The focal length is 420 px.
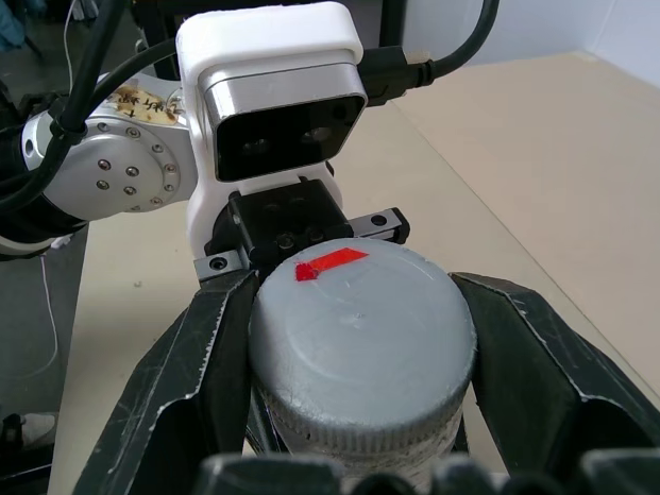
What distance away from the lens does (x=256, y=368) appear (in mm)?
83

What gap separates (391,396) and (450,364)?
0.013m

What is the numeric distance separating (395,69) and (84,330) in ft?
0.997

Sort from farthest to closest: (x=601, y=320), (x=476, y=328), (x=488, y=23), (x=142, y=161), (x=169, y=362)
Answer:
(x=601, y=320), (x=142, y=161), (x=488, y=23), (x=476, y=328), (x=169, y=362)

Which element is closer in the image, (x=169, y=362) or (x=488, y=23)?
(x=169, y=362)

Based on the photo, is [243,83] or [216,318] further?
[243,83]

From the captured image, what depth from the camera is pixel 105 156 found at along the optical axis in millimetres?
191

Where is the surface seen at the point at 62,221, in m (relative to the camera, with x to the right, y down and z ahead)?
(-0.145, -0.014, 0.223)

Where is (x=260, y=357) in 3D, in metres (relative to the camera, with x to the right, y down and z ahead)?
(-0.014, 0.022, 0.083)

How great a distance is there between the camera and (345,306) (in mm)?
89

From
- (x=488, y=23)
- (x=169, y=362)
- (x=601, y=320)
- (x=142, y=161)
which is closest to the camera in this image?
(x=169, y=362)

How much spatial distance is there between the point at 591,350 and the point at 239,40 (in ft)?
0.322

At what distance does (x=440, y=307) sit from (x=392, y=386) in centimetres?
2.0

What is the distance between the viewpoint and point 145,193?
0.214 meters

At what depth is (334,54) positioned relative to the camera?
10.9 cm

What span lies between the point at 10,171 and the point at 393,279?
204 mm

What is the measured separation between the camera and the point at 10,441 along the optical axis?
0.866 meters

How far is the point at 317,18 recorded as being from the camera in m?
0.109

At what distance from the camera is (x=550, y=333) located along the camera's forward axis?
6.7 centimetres

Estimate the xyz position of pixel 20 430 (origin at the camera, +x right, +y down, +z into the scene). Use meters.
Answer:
(-0.661, 0.392, 0.877)

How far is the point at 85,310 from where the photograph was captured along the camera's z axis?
13.07 inches

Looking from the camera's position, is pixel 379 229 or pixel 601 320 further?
pixel 601 320
